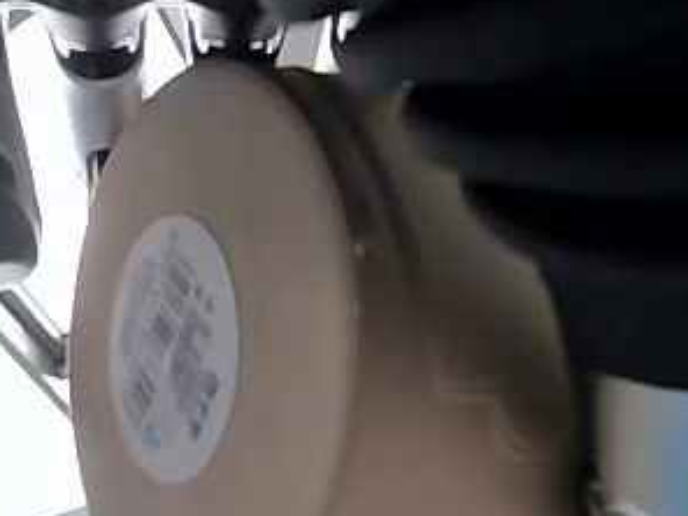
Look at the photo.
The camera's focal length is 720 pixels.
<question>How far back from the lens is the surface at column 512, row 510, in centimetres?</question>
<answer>Approx. 9.1 centimetres</answer>
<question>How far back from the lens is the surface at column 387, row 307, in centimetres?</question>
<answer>Approx. 8.0 centimetres</answer>
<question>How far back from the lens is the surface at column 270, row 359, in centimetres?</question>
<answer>Approx. 8.5 centimetres</answer>
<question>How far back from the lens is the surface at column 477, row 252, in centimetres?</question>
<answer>Approx. 8.2 centimetres</answer>
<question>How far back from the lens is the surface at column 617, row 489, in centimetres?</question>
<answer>Approx. 8.5 centimetres</answer>
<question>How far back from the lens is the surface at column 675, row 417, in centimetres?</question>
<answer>Approx. 7.5 centimetres</answer>
